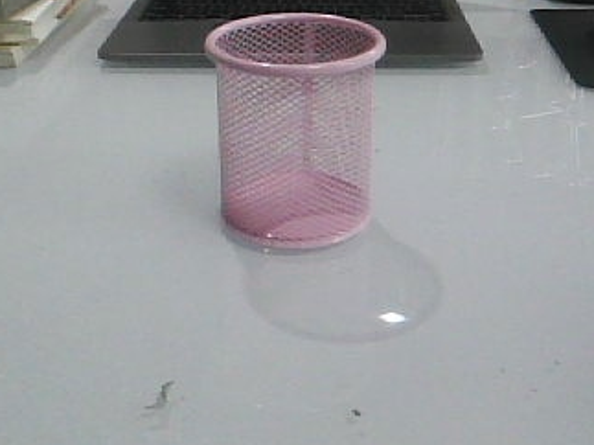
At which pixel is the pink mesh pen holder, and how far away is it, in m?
(297, 91), 0.419 m
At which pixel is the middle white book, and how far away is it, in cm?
(35, 21), 71.9 cm
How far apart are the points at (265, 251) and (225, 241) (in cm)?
2.6
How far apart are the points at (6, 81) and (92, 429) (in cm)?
42.4
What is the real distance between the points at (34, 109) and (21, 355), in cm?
29.1
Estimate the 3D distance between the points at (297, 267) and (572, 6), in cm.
52.9
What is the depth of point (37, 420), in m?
0.347
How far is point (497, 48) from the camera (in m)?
0.758
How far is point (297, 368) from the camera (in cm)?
37.6
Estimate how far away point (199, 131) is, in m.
0.606
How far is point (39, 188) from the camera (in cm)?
52.6
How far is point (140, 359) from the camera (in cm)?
38.1
